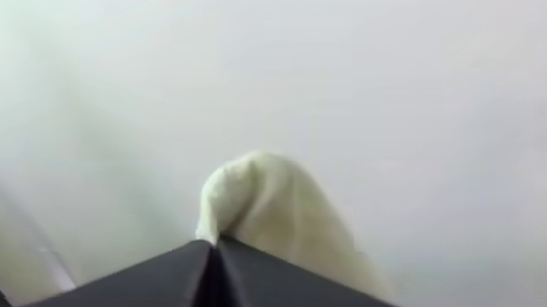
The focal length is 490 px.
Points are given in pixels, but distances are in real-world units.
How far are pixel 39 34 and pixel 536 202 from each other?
0.734 m

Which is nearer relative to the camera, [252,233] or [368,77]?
[252,233]

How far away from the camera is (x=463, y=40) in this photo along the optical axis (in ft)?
1.434

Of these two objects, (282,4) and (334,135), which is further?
(334,135)

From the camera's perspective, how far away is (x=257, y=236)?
113 millimetres

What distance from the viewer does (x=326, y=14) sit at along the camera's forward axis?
0.485 m

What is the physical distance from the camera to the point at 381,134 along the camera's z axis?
0.541 metres

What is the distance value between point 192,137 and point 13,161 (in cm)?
53.6

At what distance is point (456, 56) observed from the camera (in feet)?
1.474

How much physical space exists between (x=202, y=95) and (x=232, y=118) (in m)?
0.049

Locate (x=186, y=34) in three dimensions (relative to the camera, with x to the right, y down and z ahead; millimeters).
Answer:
(-104, -144, 574)

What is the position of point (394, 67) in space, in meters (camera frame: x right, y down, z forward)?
(0.126, -0.087, 0.488)

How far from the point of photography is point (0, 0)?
2.230ft

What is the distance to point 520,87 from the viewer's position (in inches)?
17.13

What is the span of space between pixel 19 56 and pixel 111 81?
0.702 ft

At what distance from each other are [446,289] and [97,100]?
1.917ft

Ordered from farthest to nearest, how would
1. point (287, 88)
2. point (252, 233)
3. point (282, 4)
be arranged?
point (287, 88), point (282, 4), point (252, 233)

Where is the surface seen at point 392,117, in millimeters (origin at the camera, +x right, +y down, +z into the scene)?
(131, -38, 523)

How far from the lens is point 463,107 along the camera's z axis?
47.7 cm

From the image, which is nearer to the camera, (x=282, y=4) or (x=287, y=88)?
(x=282, y=4)

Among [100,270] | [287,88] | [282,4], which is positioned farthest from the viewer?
[100,270]

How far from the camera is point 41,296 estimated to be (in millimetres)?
1371

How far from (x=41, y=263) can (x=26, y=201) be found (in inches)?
10.42
